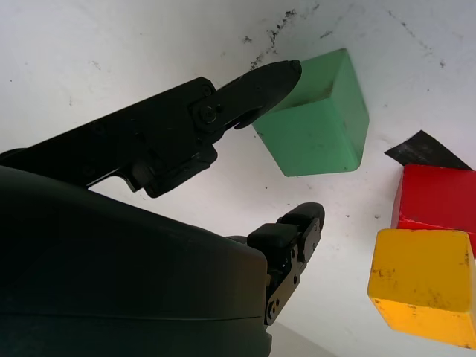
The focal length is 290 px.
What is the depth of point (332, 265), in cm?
36.6
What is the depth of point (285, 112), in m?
0.147
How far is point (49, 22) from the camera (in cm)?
23.4
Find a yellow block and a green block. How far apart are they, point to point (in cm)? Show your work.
Yellow block: pixel (422, 282), depth ≈ 15.3 cm
Green block: pixel (313, 133), depth ≈ 15.0 cm
Gap across the image ≈ 9.8 cm
Depth gap = 15.3 - 15.0 = 0.3 cm
Total distance = √(gap across the image² + depth gap²) = √(9.8² + 0.3²) = 9.8 cm
